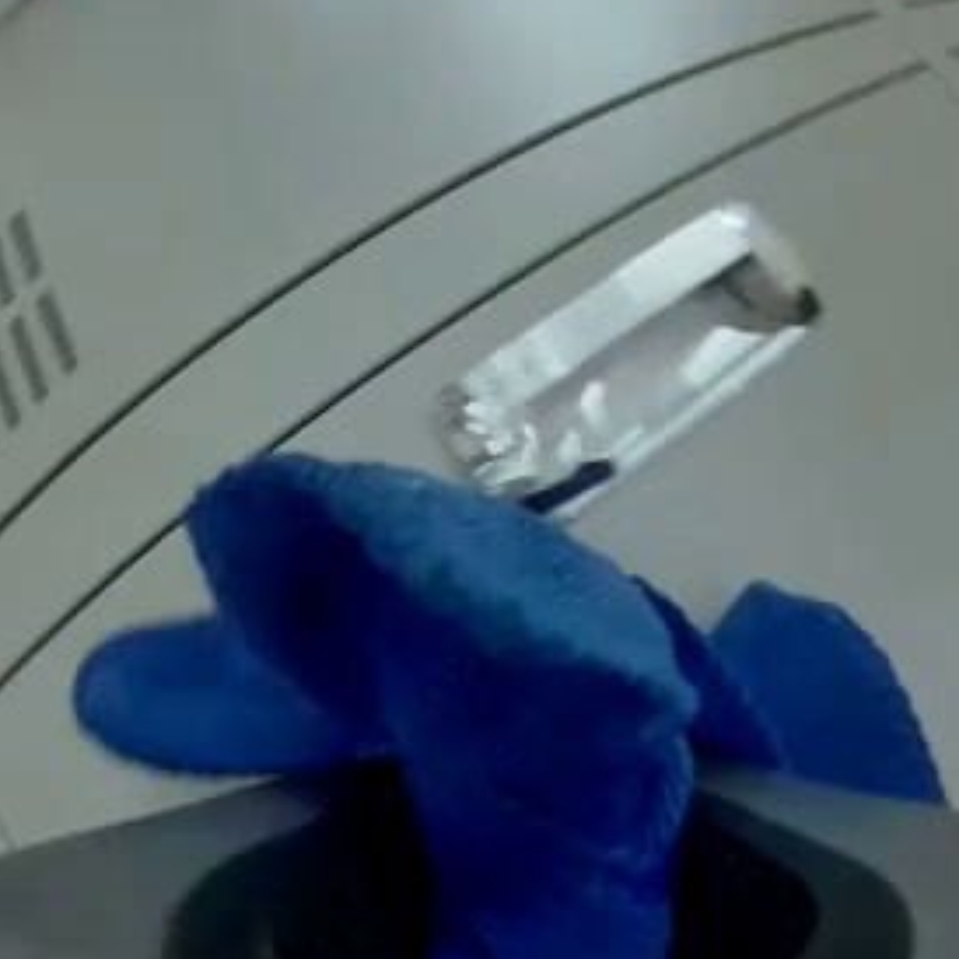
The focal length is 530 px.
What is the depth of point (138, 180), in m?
0.125
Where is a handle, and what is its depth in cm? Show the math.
Pixel: (603, 383)
Edge pixels: (581, 295), (681, 435)
Size in the image = √((681 - 581)² + (435 - 295)²) = 172 px
Physical size ≈ 4.3 cm
Distance from the camera = focal length × physical size / size in the image = 530 × 4.3 / 172 = 13.2 cm
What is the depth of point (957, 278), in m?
0.140
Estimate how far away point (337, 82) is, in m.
0.132
